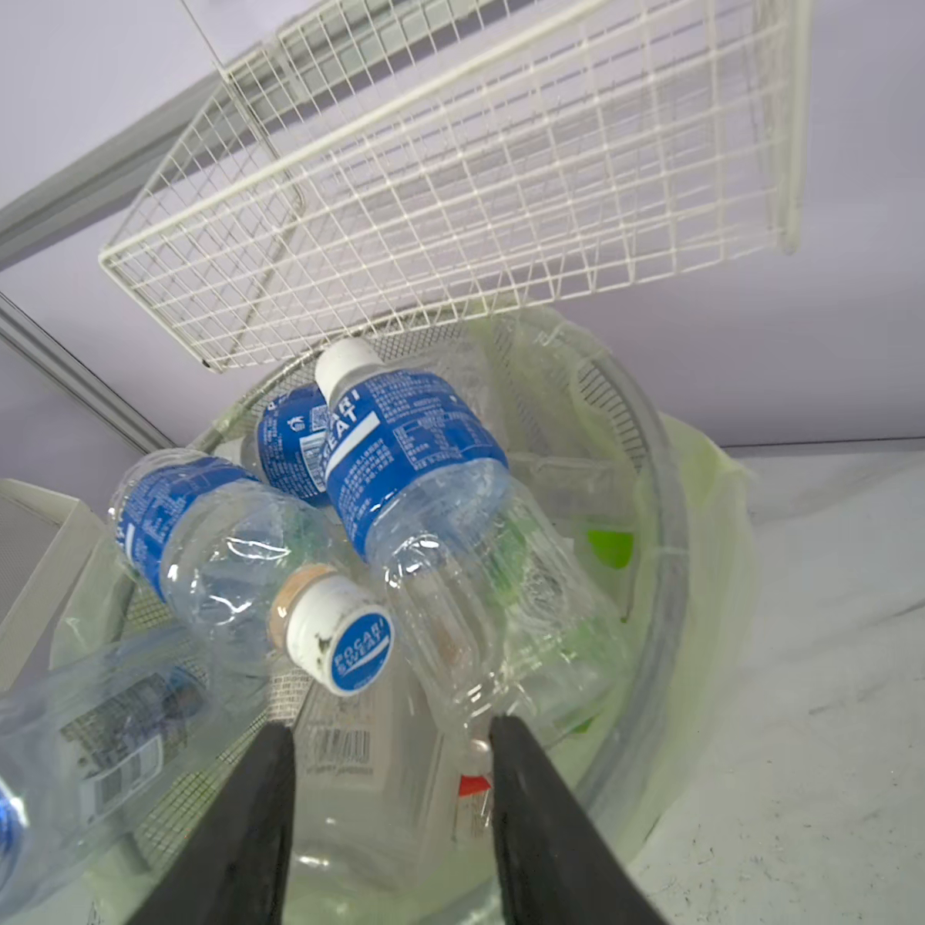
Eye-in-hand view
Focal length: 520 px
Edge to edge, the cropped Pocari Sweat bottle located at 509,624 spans 0.057 metres.
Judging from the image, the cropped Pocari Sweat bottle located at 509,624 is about 0.142 metres long.
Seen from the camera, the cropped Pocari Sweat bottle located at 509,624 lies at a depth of 0.151 metres.
